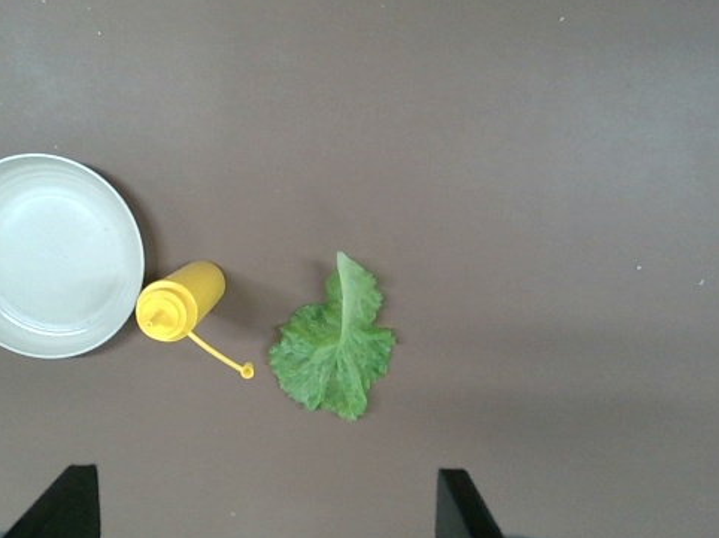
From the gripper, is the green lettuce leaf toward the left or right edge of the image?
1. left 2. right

2

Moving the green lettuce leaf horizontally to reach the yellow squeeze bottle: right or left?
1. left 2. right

1

